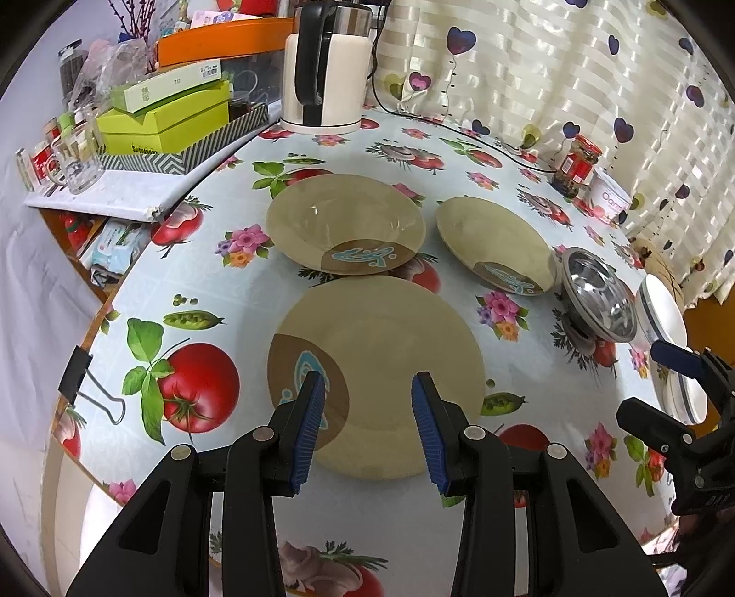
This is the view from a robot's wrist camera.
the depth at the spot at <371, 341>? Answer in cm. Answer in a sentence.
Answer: The camera is 20.2 centimetres from the spot at <371, 341>.
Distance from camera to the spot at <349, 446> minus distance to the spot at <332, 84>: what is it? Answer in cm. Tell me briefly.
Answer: Around -16.8 centimetres, I think.
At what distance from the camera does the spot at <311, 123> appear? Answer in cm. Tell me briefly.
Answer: About 37.3 centimetres.
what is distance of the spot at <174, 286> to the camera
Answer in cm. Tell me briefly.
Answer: Approximately 20.7 centimetres.
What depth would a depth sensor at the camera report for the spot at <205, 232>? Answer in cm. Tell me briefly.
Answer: 24.4 centimetres from the camera.
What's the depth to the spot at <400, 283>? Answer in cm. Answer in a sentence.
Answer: It's roughly 22.2 centimetres from the lens.
